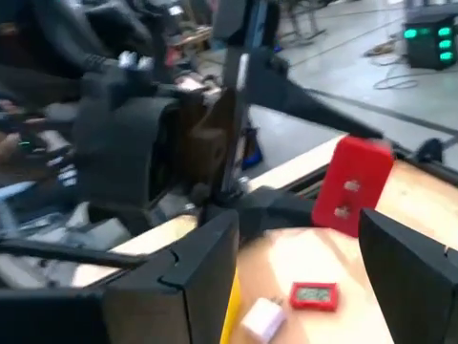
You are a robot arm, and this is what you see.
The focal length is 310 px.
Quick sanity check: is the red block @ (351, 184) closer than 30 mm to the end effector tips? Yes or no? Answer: no
